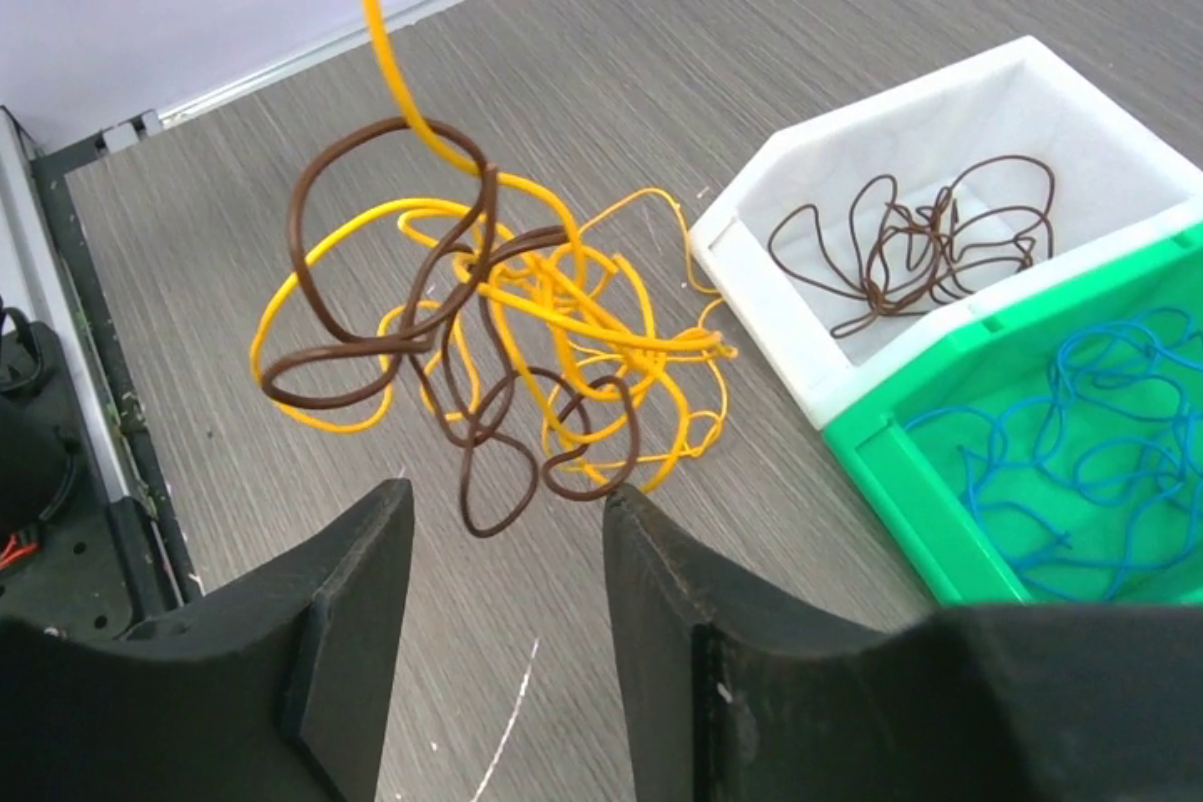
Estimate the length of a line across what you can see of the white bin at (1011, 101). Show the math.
True span ≈ 18.8 cm
Edges: (737, 314), (1119, 107)
Span in pixels = √((1119 - 737)² + (314 - 107)²) = 434 px
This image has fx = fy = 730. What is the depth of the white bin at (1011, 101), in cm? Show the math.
Distance = focal length · true span / span in pixels = 730 · 18.8 / 434 = 31.6 cm
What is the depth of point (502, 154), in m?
0.447
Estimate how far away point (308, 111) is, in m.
0.482
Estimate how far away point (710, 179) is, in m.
0.422
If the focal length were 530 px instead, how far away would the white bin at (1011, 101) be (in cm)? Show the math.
Distance = focal length · true span / span in pixels = 530 · 18.8 / 434 = 23.0 cm
